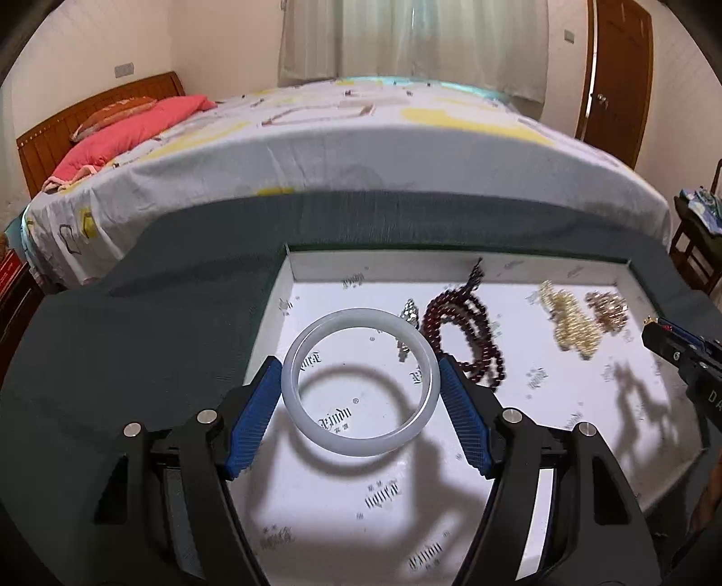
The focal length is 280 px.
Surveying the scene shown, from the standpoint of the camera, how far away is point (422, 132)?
0.331 m

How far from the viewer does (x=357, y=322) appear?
0.441 ft

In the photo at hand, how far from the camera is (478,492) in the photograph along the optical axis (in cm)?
10.5

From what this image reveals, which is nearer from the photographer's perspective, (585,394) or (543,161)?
(585,394)

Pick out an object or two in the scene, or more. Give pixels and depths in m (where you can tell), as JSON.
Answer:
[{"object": "pale bangle", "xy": [361, 444]}, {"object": "dark-cloth table", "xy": [136, 325], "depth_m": 0.187}]

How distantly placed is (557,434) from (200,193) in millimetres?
509

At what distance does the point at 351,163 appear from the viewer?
1.174ft

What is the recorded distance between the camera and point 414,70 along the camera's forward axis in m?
1.221

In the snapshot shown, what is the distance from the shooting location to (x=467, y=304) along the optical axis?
0.184 meters

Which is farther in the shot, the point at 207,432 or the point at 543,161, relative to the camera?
the point at 543,161

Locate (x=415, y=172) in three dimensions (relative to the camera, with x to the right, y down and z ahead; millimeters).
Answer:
(74, -163, 354)

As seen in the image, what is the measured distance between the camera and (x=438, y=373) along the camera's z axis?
0.115 m

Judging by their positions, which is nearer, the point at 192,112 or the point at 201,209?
the point at 201,209

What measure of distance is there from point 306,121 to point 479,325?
431 millimetres

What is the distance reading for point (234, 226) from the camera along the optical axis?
1.007 feet

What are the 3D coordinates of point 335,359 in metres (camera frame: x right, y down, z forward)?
(-0.016, 0.042, 0.167)

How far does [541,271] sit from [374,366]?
0.160 m

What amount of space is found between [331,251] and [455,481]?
167 mm
